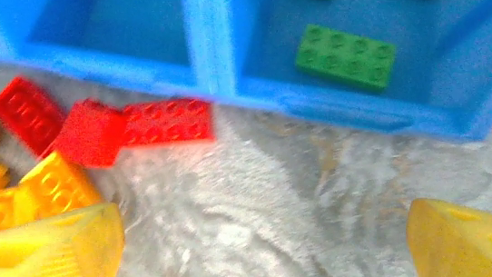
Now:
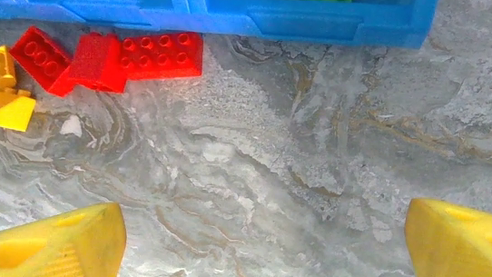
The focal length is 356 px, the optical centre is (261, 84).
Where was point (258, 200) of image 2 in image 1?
out of view
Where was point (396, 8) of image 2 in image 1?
[447, 113]
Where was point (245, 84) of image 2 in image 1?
[265, 158]
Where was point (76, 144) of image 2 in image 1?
hidden
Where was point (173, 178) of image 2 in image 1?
[185, 261]
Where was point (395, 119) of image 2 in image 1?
hidden
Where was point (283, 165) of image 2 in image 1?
[306, 254]
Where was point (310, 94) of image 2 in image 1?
[336, 176]
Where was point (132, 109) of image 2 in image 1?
[136, 179]
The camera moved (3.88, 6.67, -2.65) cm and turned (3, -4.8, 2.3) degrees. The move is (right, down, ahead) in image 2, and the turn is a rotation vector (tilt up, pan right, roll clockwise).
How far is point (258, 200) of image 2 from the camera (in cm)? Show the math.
In image 1: out of view, so can't triangulate
Depth ~ 25.1 cm
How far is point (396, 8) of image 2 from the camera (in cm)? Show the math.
In image 1: (447, 113)
Lens distortion: small
Corrected for the turn = (447, 113) rotated by (-3, 4.8, -2.3) degrees = (489, 125)
Parallax in y = 125 - 8 = 117 px
Pixels from centre = 125 - 84 = 41 px
Depth = (focal length * move down - pixels from centre * move ahead) / parallax = (356 * 6.67 - 41 * (-2.65)) / 117 = (2374.52 - (-108.65)) / 117 = 2483.17 / 117 = 21.2 cm
